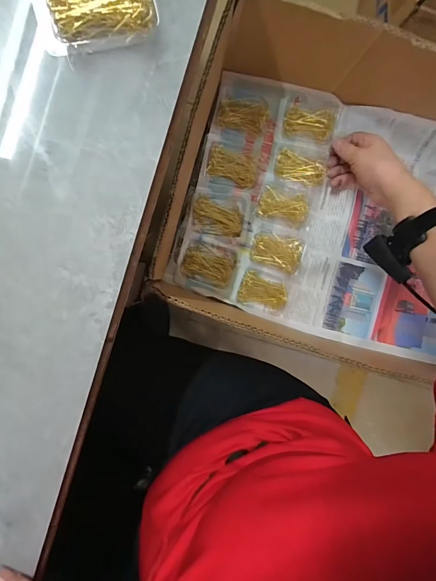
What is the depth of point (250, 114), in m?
0.488
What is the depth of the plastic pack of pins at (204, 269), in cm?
50.6
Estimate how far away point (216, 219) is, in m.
0.487
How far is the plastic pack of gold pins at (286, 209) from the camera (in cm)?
50.0
